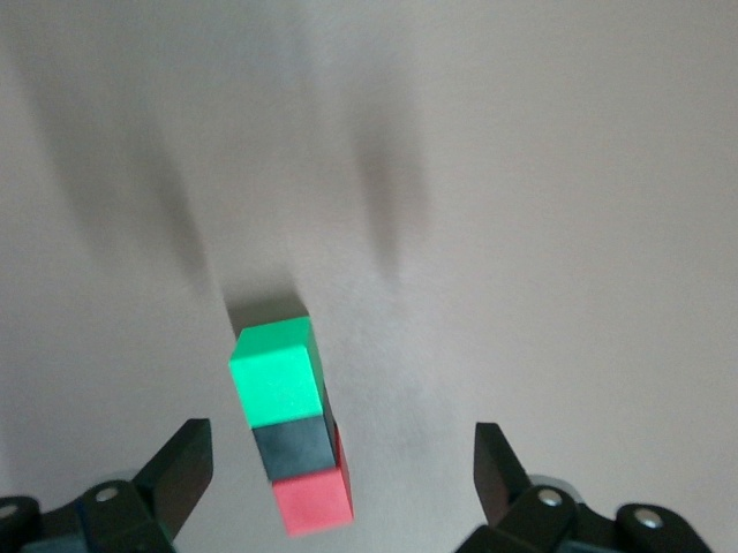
### Along the viewing direction, how far away is pixel (546, 304)?
236 mm

### Report the depth value at pixel (386, 470).
256 mm

### Please tell me the depth of pixel (660, 312) as seen from the camera.
246 mm

